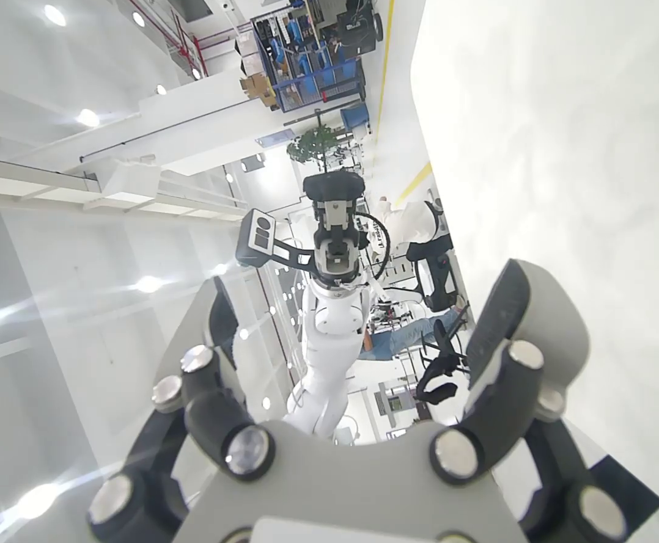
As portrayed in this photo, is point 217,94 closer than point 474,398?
No

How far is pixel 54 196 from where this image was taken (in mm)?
4168

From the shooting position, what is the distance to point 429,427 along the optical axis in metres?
0.063

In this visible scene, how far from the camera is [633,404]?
204mm

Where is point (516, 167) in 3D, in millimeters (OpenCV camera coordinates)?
(200, -112, 265)

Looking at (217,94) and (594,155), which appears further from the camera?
(217,94)

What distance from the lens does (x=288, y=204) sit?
6848 mm

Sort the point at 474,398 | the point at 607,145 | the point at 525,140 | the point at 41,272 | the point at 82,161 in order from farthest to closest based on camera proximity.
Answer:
the point at 82,161, the point at 41,272, the point at 525,140, the point at 607,145, the point at 474,398

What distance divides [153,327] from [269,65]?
183.52 inches

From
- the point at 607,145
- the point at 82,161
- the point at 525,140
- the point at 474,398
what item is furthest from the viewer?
the point at 82,161

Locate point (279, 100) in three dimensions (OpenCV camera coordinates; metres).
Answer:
(-0.813, -2.868, 4.496)

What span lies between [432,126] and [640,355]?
0.442m

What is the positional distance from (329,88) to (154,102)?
112.08 inches

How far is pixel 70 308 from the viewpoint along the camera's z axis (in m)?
4.164

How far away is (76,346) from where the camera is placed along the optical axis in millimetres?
4127

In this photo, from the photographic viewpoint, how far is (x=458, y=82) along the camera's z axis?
1.119 ft

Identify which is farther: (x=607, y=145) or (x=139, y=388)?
(x=139, y=388)

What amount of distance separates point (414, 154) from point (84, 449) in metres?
5.612

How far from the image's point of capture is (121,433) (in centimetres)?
429.0

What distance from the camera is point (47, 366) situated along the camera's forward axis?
389.0cm

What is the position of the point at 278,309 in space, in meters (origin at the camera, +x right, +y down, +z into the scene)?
(-1.193, 0.900, 6.879)

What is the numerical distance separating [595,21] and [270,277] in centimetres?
695.8
